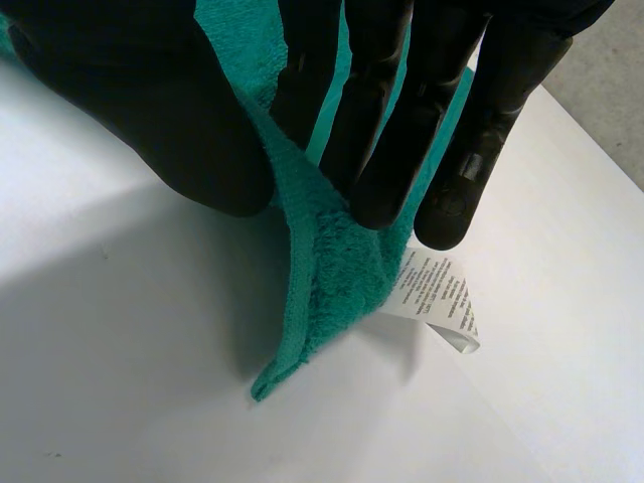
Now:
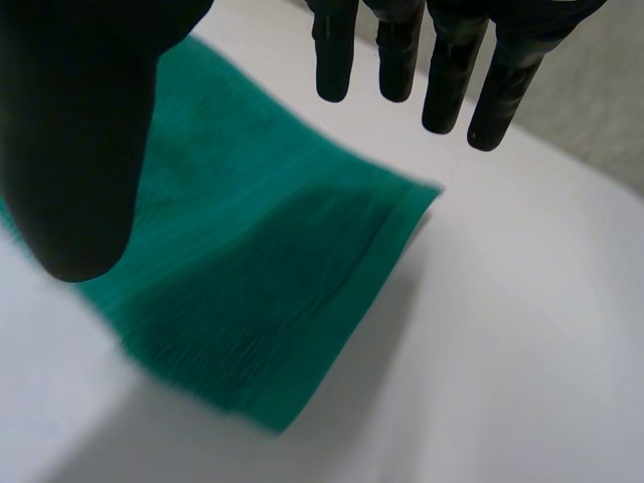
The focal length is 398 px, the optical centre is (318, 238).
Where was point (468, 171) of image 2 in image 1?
[595, 196]
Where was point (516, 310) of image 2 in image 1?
[625, 336]
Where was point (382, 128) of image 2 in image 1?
[526, 131]
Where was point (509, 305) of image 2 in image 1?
[619, 330]
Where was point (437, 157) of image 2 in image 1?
[569, 174]
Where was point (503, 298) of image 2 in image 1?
[615, 322]
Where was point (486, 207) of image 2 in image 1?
[607, 236]
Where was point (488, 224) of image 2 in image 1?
[608, 252]
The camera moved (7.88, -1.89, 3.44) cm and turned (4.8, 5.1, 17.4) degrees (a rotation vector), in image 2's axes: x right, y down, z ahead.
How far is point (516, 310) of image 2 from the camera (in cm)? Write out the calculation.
Same point in image 1: (625, 336)
Lens distortion: small
Corrected for the turn = (625, 336) rotated by (-4.8, -5.1, -17.4) degrees = (595, 277)
Shift in x = 595 − 516 = 79 px
Pixels from centre = 595 − 318 = 277 px
Depth = (focal length × move right − pixels from centre × move ahead) / shift = (398 × 7.88 − 277 × 3.44) / 79 = (3136.24 − 952.88) / 79 = 2183.36 / 79 = 27.6 cm
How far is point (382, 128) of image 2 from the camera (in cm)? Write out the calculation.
Same point in image 1: (526, 131)
Lens distortion: small
Corrected for the turn = (526, 131) rotated by (-4.8, -5.1, -17.4) degrees = (446, 121)
Shift in x = 446 − 382 = 64 px
Pixels from centre = 446 − 318 = 128 px
Depth = (focal length × move right − pixels from centre × move ahead) / shift = (398 × 7.88 − 128 × 3.44) / 64 = (3136.24 − 440.32) / 64 = 2695.92 / 64 = 42.1 cm
